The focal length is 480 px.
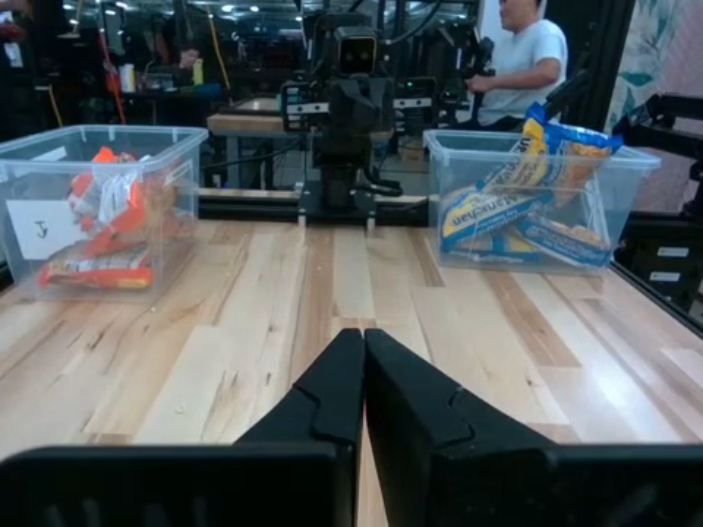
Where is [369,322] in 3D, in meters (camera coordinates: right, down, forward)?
(0.018, 0.061, 0.493)

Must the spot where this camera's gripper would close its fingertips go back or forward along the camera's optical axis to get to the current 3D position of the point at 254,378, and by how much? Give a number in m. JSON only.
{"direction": "forward", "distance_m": 0.284}

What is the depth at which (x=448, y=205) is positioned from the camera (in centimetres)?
61.6

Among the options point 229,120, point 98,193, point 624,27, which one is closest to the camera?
point 98,193

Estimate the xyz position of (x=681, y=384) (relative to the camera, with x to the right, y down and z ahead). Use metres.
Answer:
(0.285, 0.105, 0.427)

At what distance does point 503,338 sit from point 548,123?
260 mm

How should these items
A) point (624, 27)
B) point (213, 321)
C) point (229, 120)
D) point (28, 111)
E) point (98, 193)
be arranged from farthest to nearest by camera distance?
point (28, 111)
point (229, 120)
point (624, 27)
point (213, 321)
point (98, 193)

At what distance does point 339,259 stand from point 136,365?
1.032ft

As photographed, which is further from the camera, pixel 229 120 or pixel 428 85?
pixel 229 120

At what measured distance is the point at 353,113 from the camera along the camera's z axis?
55.2 centimetres

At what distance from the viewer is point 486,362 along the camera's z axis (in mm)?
441

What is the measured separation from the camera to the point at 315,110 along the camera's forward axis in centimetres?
57.9

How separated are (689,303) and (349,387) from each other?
97.7 centimetres

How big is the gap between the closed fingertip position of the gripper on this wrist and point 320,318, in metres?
0.39

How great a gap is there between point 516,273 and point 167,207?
44.5 cm

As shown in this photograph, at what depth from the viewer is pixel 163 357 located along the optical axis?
0.41 metres

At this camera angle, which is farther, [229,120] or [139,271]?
[229,120]

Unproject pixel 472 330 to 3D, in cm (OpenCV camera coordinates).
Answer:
(12.2, 6.8, 49.4)

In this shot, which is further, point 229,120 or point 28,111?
point 28,111

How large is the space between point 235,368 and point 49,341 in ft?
0.60

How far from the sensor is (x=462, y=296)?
0.57 m

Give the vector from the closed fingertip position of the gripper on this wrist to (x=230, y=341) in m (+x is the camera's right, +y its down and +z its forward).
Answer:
(-0.118, 0.054, 0.333)

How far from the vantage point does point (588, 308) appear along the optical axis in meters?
0.56

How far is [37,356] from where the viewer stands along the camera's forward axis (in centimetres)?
39.7

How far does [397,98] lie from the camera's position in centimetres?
59.7

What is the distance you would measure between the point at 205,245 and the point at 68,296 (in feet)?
0.73

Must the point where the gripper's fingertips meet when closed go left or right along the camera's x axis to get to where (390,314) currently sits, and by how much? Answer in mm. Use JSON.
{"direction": "right", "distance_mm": 38}
